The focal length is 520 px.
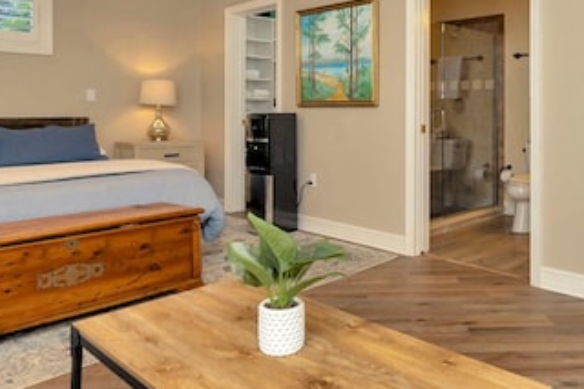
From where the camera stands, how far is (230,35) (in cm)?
532

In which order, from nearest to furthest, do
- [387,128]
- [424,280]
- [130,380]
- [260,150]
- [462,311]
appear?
1. [130,380]
2. [462,311]
3. [424,280]
4. [387,128]
5. [260,150]

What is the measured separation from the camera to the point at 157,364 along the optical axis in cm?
142

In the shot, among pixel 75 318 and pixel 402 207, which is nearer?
pixel 75 318

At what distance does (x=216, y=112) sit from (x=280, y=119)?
132 centimetres

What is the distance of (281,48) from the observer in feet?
15.2

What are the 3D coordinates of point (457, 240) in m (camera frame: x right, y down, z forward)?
(1.35, 0.37, 4.13)

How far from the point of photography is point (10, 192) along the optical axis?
3.06m

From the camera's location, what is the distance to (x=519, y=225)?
4.23m

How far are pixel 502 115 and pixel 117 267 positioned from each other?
381cm

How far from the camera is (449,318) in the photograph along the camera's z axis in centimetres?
265

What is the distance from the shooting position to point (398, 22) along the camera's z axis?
3.62m

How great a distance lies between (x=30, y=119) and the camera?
484 cm

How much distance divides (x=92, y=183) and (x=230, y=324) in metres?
1.97

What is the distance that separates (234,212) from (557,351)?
3.85 metres

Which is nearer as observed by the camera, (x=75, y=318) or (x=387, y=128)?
(x=75, y=318)

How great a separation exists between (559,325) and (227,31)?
4.16m

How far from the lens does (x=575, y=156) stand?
2.75 m

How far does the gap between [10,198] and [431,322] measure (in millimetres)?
2269

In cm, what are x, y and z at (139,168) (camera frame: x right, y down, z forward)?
(-98, -20, 370)

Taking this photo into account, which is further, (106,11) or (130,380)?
(106,11)

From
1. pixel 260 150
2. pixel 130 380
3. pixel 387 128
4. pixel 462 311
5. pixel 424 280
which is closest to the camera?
pixel 130 380

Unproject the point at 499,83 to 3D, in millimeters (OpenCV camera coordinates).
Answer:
(2114, -1127, 4921)
